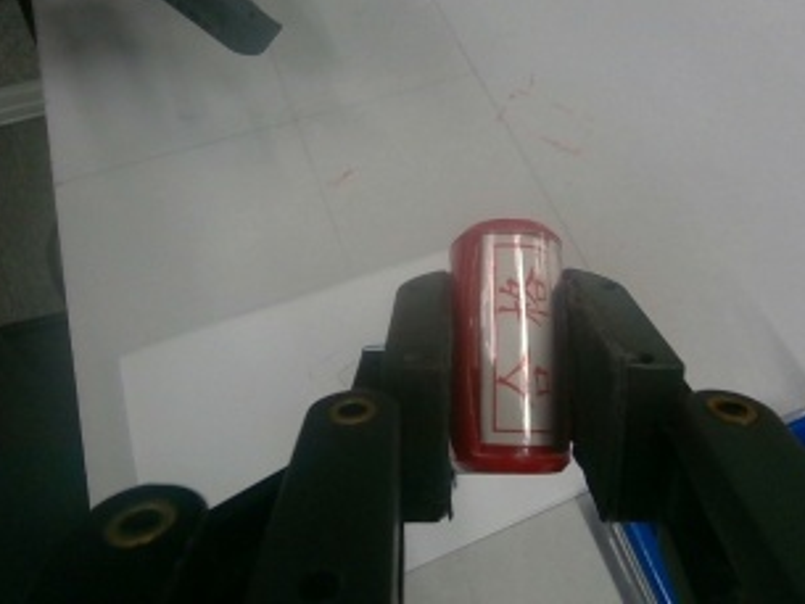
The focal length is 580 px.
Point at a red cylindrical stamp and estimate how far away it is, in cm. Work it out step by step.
Pixel: (508, 431)
Opposite edges: (510, 220), (510, 470)
Apparent size = 470 − 220 = 250 px
Actual size ≈ 4.0 cm
Distance = focal length × actual size ÷ apparent size = 580 × 4.0 ÷ 250 = 9.3 cm
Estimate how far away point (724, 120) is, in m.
0.28
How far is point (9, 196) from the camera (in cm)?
94.0
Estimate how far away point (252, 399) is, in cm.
20.4
